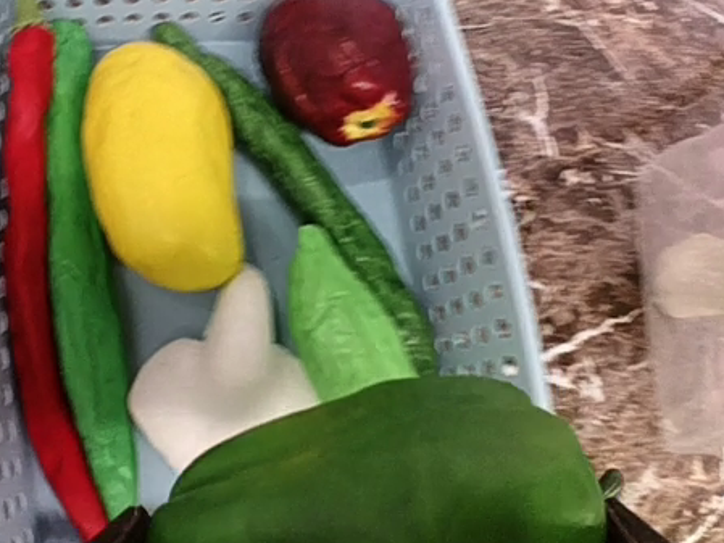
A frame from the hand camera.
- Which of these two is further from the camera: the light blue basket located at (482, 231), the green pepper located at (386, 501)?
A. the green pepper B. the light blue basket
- B.
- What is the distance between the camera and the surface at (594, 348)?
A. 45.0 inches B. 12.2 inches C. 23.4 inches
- B.
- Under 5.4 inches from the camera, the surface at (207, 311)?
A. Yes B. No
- B.
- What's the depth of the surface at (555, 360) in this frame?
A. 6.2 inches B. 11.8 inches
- B.
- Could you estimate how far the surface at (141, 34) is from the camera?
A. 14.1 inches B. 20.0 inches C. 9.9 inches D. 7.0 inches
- C.
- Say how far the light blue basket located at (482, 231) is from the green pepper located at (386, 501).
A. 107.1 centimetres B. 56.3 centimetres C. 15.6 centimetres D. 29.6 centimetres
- C.
